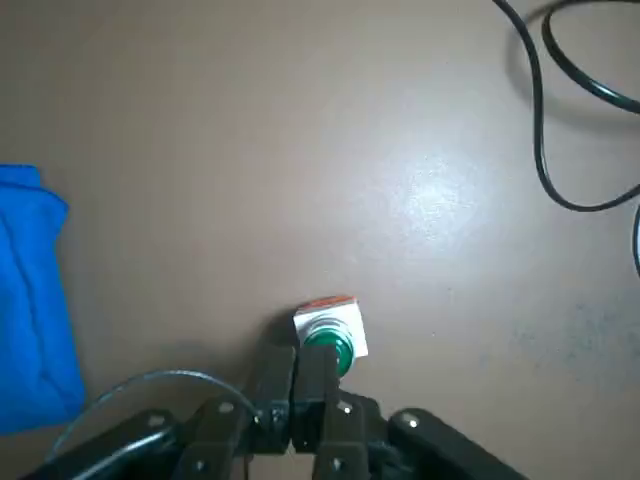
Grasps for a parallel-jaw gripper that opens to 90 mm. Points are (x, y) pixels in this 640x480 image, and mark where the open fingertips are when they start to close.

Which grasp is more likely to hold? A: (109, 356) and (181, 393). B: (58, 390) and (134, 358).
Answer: A

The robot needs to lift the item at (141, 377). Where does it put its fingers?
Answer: [[136, 354], [152, 394]]

